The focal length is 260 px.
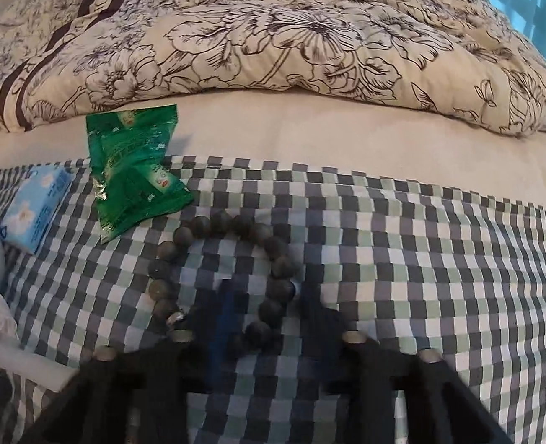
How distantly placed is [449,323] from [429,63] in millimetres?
232

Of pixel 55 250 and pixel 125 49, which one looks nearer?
pixel 55 250

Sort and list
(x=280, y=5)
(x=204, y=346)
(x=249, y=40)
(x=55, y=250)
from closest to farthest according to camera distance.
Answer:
1. (x=204, y=346)
2. (x=55, y=250)
3. (x=249, y=40)
4. (x=280, y=5)

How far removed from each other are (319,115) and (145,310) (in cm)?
20.1

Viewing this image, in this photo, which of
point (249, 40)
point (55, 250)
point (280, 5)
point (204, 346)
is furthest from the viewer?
point (280, 5)

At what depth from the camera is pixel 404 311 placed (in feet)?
0.357

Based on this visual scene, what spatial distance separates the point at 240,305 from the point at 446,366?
0.091 m

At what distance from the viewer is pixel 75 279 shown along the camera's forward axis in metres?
0.120

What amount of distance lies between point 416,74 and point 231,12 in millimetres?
200

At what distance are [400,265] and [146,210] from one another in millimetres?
149

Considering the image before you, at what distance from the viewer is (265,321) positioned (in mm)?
110

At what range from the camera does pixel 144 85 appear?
22.3 cm

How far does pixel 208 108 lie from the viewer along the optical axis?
0.743 ft

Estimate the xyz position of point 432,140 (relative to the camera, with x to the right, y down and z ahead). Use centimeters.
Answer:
(14.5, -7.4, 19.5)

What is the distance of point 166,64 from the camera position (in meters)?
0.208

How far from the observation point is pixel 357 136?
0.196m

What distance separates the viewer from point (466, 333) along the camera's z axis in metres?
0.099

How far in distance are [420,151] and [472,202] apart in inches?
2.49

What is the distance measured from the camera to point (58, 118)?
0.247 metres

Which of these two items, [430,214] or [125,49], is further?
[125,49]

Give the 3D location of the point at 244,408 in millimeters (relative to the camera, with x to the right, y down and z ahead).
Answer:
(-11, 78, 88)

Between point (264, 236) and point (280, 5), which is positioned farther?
point (280, 5)

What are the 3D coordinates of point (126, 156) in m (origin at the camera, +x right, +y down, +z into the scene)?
(-0.089, -0.040, 0.136)
